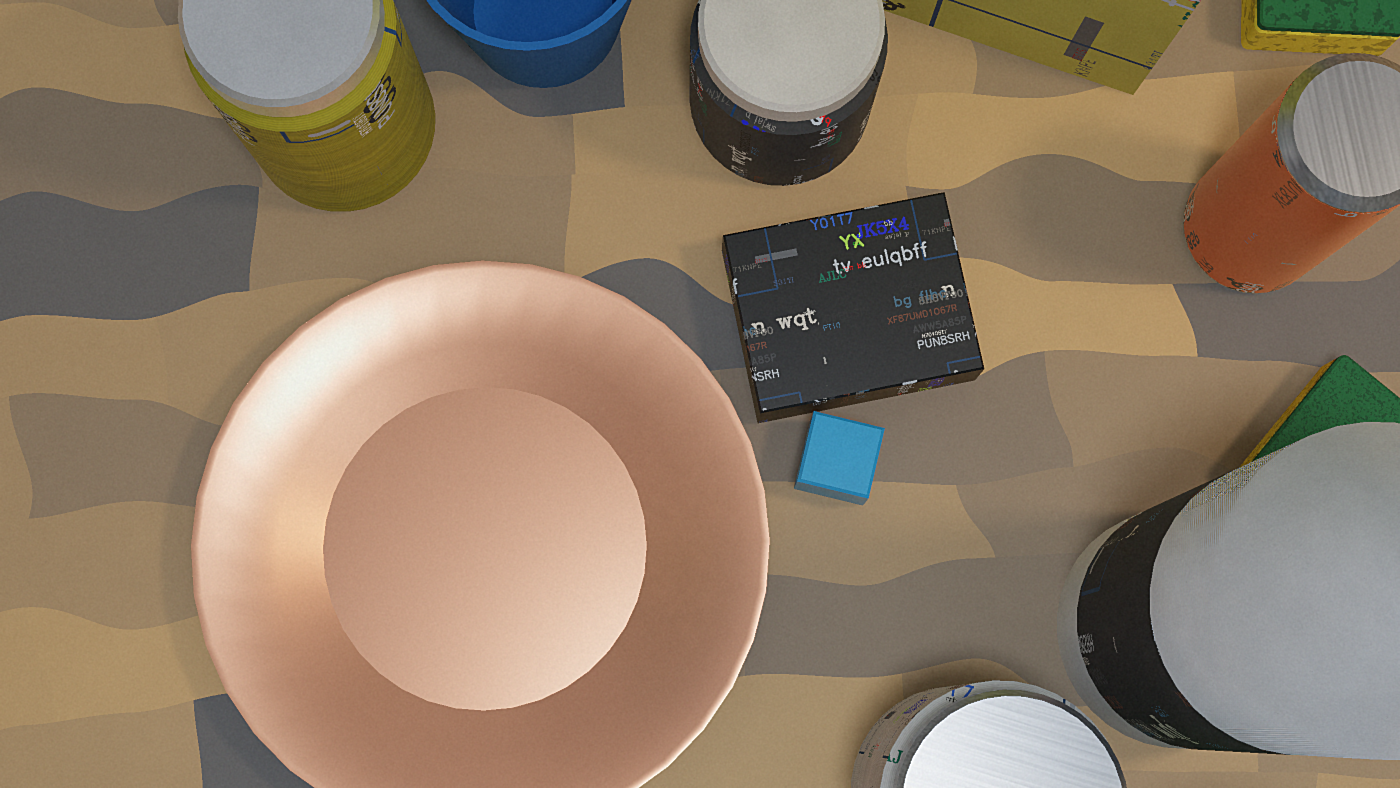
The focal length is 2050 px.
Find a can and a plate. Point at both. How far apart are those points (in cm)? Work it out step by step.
Can: at (1301, 177), depth ≈ 65.5 cm
Plate: at (480, 538), depth ≈ 76.2 cm
Gap in the image plane ≈ 30.0 cm
Depth gap = 76.2 − 65.5 = 10.7 cm
Distance = √(gap in the image plane² + depth gap²) = √(30.0² + 10.7²) = 31.9 cm
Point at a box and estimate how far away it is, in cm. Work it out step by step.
Position in the image: (851, 307)
Edges: (738, 329), (965, 284)
Size in the image = √((965 − 738)² + (329 − 284)²) = 231 px
Physical size ≈ 8.5 cm
Depth = focal length × physical size / size in the image = 2050 × 8.5 / 231 = 75.4 cm
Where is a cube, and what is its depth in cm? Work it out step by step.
Position in the image: (839, 458)
Edges: (830, 497), (848, 419)
Size in the image = √((848 − 830)² + (497 − 419)²) = 80 px
Physical size ≈ 3.0 cm
Depth = focal length × physical size / size in the image = 2050 × 3.0 / 80 = 76.9 cm
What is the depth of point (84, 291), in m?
0.78
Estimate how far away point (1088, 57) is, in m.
0.77
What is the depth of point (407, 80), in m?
0.71
